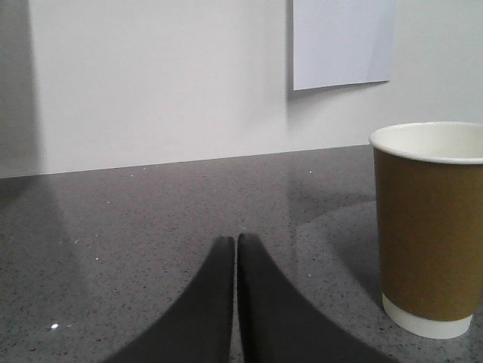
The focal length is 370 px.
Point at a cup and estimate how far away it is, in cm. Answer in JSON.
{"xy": [430, 228], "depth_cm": 22.7}
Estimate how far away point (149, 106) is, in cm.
63.1
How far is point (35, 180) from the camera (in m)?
0.595
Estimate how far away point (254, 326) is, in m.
0.075
